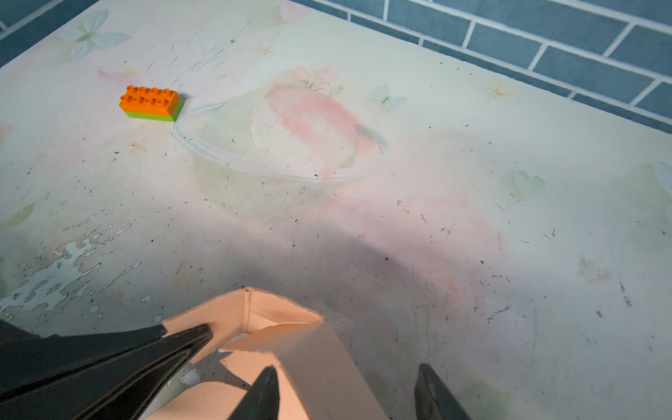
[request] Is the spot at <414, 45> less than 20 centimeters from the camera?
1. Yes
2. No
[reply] 2
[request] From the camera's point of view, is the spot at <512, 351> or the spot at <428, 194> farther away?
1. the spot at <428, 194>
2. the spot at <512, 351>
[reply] 1
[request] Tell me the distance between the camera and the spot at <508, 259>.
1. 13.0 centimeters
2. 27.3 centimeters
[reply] 2
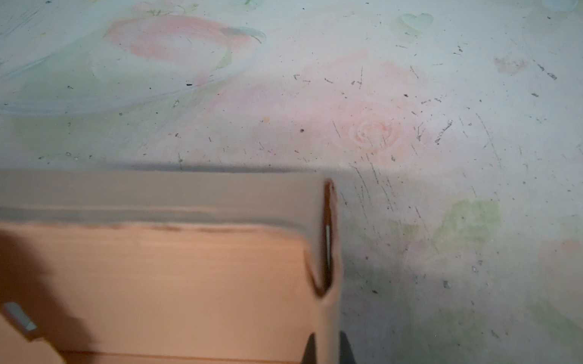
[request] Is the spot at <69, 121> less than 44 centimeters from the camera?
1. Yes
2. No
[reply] 1
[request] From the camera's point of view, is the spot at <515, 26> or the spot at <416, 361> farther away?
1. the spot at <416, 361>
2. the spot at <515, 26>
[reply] 2
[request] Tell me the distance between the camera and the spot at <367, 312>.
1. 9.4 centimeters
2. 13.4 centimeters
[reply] 2
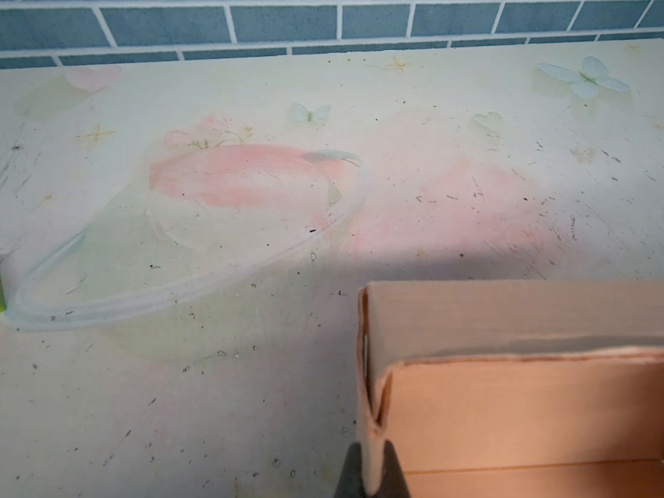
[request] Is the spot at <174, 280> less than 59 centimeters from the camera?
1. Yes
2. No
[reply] 1
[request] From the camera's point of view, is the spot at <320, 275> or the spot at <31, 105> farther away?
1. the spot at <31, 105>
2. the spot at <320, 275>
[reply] 1
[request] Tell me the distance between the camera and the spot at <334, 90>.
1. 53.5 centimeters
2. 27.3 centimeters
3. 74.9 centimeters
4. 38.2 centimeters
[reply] 4
